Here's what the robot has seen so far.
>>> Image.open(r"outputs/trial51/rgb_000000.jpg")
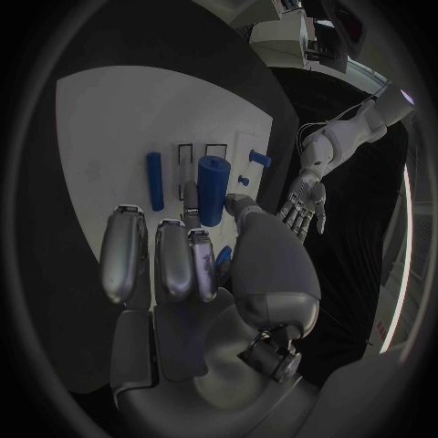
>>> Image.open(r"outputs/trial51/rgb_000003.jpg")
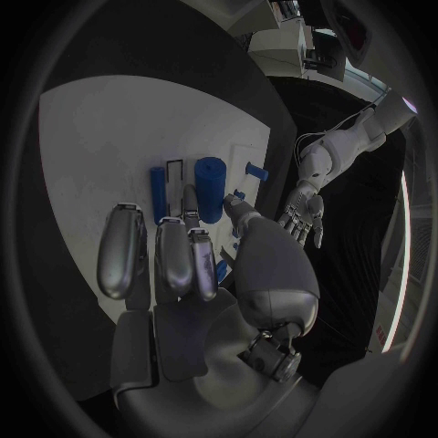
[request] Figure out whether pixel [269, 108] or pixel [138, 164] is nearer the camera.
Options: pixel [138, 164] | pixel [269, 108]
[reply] pixel [138, 164]
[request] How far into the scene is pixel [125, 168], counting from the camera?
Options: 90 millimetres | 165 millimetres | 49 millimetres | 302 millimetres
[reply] 90 millimetres
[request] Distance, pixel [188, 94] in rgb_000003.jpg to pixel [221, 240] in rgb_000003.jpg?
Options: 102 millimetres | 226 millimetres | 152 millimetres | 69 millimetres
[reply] 226 millimetres
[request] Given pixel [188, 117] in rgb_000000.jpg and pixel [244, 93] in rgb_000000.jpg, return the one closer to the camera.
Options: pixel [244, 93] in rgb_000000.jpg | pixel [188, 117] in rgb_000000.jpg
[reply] pixel [188, 117] in rgb_000000.jpg
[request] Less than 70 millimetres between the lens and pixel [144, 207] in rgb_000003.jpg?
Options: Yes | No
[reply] No
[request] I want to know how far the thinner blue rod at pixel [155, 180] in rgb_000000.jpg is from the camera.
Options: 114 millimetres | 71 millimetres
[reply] 114 millimetres
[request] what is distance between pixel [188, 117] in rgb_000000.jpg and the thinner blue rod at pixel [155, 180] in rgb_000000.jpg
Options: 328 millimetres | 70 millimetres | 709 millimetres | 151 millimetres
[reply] 70 millimetres
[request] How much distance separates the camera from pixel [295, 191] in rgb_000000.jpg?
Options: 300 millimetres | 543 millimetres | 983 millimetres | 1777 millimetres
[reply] 300 millimetres
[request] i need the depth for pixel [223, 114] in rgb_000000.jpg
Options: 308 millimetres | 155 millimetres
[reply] 155 millimetres
